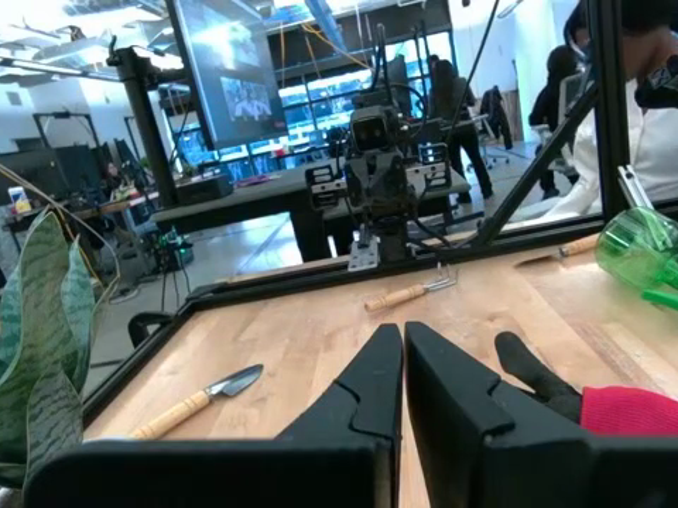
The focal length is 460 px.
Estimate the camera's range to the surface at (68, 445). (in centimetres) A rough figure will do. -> 28
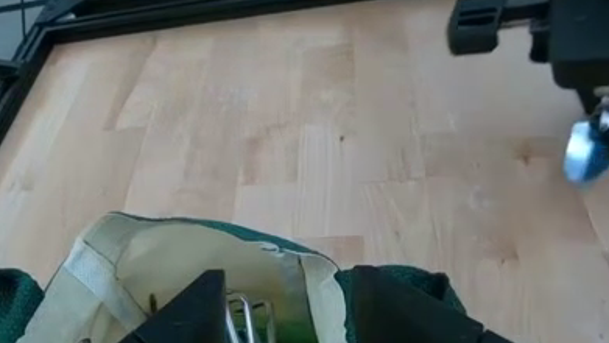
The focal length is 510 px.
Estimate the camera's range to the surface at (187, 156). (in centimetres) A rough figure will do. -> 42
